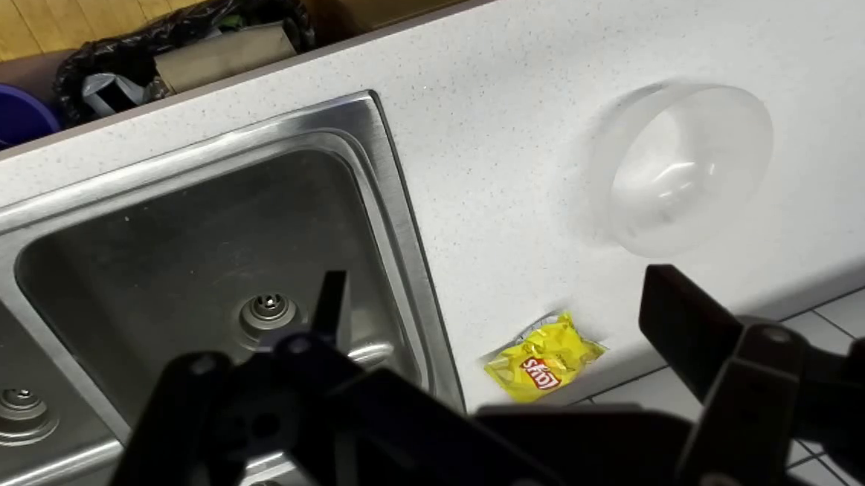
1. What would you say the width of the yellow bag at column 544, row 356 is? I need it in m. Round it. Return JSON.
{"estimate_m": 0.13}
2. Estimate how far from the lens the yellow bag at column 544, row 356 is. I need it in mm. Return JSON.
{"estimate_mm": 735}
